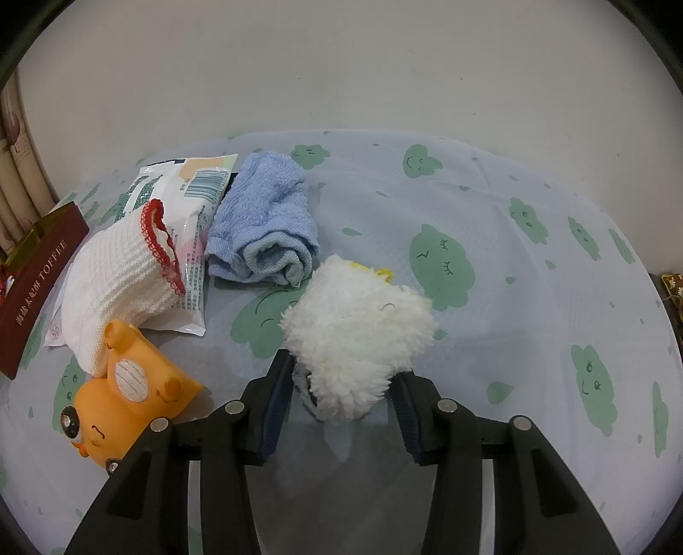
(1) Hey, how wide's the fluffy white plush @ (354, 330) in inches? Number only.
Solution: 1.9
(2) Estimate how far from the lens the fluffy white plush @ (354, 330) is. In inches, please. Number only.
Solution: 3.8
